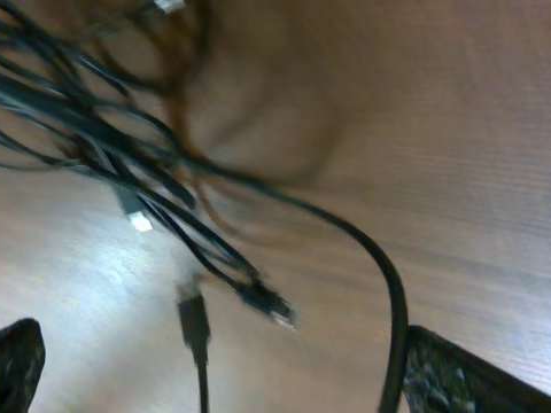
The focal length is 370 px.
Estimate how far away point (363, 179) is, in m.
0.152
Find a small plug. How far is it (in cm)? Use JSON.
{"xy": [262, 298], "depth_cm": 19.4}
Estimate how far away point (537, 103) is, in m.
0.119
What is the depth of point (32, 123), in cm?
23.5
